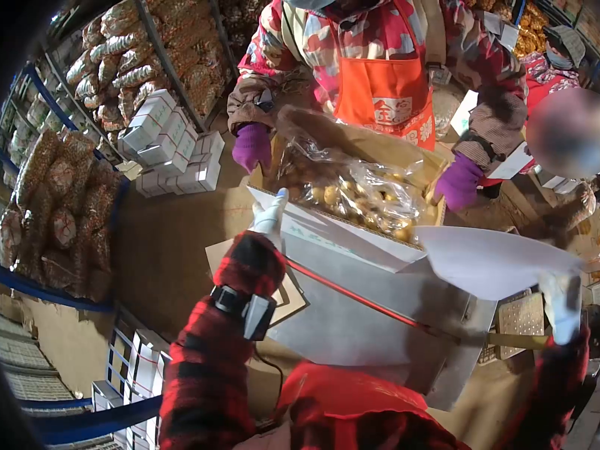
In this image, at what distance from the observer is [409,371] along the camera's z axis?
1.713 feet

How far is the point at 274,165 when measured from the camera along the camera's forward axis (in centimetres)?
57.1

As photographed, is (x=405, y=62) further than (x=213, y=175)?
No

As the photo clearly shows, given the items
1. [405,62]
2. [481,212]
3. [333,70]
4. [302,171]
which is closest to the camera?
[405,62]

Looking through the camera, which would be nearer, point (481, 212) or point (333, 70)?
point (333, 70)

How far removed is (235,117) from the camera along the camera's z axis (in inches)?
18.10

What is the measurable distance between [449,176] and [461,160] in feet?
0.134

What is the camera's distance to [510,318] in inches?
30.39

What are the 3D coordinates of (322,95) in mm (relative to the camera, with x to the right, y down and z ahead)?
(50, -349, 547)

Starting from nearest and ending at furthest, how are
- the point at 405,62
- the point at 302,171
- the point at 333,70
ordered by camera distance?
the point at 405,62, the point at 333,70, the point at 302,171

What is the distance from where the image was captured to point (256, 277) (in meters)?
0.323

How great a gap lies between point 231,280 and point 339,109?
449mm

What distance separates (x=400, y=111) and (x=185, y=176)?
1.664 metres

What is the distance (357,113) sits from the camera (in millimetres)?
486

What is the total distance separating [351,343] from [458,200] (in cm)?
48.0

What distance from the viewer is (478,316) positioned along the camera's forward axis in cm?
54.3

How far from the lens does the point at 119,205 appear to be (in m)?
1.803

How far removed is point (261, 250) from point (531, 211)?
285.8 cm

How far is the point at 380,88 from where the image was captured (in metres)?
0.388

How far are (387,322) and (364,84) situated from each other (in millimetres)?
626

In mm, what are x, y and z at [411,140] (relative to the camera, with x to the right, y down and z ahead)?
(291, -233, 538)

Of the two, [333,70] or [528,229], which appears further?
[528,229]

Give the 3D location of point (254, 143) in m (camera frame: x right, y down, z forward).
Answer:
(-0.102, -0.179, 0.477)
